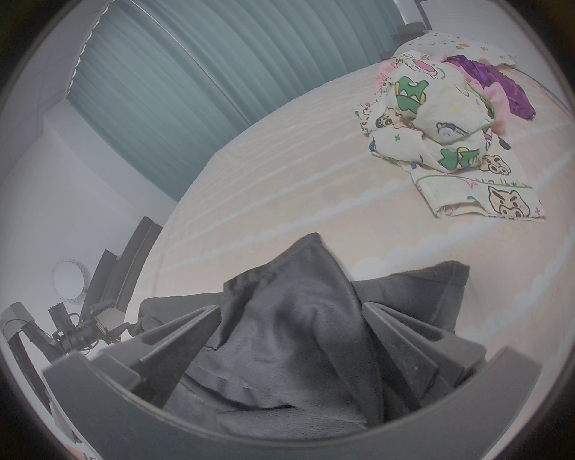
Prompt: Give me the range from the camera to the point at (248, 220). (Unit: mm)
Response: 254

Prompt: quick q: the point at (269, 248) under 100 mm from the cam? Return a boolean.
Response: false

Prompt: the point at (244, 313) further than 320 mm from cam
Return a boolean.
Response: false

Prompt: Please estimate how far the point at (279, 258) lies from the point at (244, 313). (Unit: mm)
Response: 71

Prompt: What distance separates the point at (364, 245) from the camera, in mm?
Response: 131

Prompt: Where along the depth axis is the point at (214, 278), counting from the camera, in mm?
Response: 218

